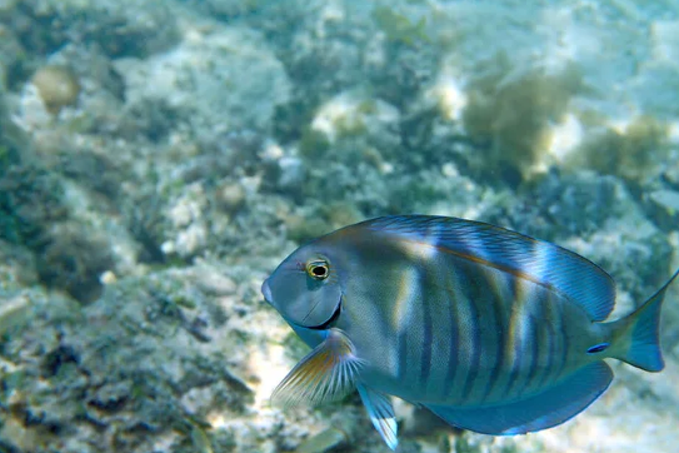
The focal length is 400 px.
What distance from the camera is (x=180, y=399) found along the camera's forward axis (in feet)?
7.14

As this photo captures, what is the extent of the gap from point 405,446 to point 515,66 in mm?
5322

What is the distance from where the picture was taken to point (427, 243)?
3.99ft

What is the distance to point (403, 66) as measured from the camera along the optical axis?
596cm

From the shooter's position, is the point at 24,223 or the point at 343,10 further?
the point at 343,10

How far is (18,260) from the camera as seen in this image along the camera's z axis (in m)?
3.70

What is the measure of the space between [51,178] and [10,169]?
340mm

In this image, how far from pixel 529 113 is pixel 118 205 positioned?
5187 millimetres

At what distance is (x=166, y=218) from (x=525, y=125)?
14.3ft

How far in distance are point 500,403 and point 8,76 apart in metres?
7.40

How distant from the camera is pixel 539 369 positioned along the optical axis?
1.24 meters

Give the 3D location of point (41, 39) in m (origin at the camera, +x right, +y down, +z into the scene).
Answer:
(-5.05, -3.18, 6.85)

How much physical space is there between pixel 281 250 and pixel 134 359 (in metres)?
1.71

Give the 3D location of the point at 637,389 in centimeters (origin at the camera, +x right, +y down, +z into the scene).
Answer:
(246, 135, 331)

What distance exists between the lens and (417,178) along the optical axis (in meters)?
4.68

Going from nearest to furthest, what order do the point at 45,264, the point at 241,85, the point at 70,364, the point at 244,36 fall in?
the point at 70,364 → the point at 45,264 → the point at 241,85 → the point at 244,36

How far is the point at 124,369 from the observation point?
7.00 feet

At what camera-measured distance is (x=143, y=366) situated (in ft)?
7.20

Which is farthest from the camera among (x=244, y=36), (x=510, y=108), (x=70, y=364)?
(x=244, y=36)

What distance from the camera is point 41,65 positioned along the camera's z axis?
19.8 feet

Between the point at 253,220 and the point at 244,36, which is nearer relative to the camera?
the point at 253,220

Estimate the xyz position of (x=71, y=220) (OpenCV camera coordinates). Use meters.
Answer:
(-2.73, -0.06, 4.13)
